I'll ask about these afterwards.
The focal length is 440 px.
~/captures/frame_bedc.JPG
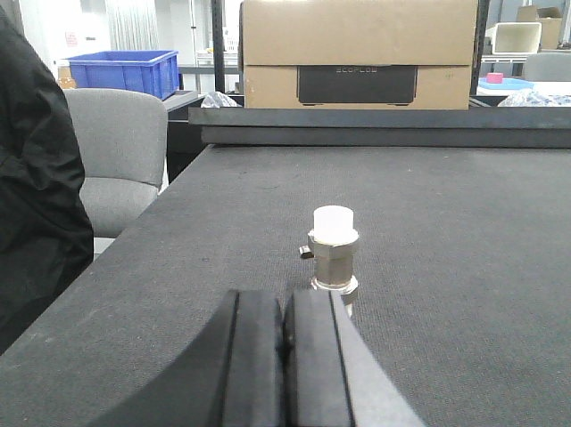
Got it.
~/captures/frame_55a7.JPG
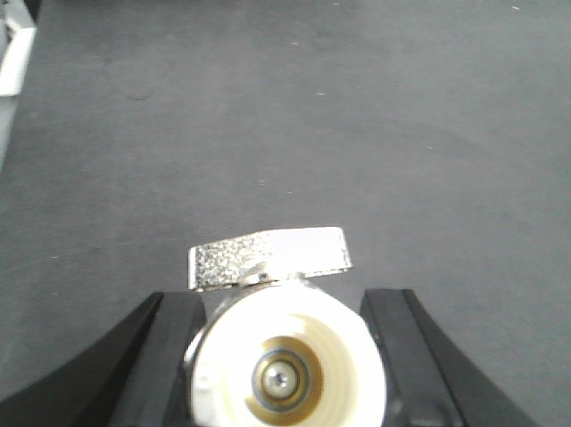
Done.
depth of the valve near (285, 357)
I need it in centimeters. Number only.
10.7
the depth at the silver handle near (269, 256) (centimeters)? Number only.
12.9
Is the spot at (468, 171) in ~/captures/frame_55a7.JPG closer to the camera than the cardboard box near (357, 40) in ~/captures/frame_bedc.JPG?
yes
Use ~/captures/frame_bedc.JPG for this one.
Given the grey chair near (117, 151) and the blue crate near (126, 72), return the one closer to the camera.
grey chair
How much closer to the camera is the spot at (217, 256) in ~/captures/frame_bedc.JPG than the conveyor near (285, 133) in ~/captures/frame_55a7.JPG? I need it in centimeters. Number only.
14.7
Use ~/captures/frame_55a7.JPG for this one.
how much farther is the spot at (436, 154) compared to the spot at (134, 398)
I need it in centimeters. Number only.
51.2
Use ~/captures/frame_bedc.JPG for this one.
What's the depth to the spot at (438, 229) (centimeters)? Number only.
51.6
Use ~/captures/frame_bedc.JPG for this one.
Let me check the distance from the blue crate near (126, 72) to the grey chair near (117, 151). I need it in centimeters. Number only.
43.6
